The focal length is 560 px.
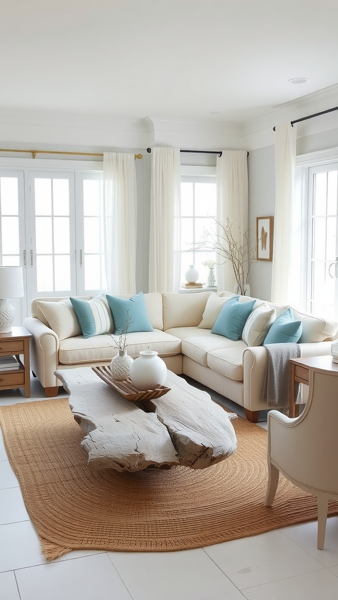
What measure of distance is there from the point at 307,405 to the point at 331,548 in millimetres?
658

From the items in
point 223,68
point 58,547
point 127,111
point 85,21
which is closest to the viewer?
point 58,547

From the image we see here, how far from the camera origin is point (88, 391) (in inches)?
149

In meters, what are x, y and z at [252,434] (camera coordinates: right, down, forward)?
(0.61, 0.98, 4.07)

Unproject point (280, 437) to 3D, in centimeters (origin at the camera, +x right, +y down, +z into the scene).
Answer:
(55, 68, 276)

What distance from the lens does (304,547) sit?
2543mm

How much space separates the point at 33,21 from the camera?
3.62m

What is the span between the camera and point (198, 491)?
3.11m

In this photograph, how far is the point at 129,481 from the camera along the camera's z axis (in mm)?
3242

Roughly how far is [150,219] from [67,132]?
4.55ft

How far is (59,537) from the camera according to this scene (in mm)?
2613

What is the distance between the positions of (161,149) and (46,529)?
492cm

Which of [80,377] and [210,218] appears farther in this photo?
[210,218]

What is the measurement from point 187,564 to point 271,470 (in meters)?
0.68

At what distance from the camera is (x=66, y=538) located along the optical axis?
102 inches

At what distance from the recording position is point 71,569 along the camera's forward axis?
7.73ft

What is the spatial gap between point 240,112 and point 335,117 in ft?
4.45

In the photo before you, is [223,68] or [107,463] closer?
[107,463]

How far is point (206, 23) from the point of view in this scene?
3.64 meters

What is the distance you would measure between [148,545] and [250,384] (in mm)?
1915

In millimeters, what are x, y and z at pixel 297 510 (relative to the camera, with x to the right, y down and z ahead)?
(662, 1087, 2887)

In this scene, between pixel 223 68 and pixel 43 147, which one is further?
pixel 43 147

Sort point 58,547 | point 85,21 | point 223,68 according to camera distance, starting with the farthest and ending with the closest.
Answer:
point 223,68 > point 85,21 > point 58,547
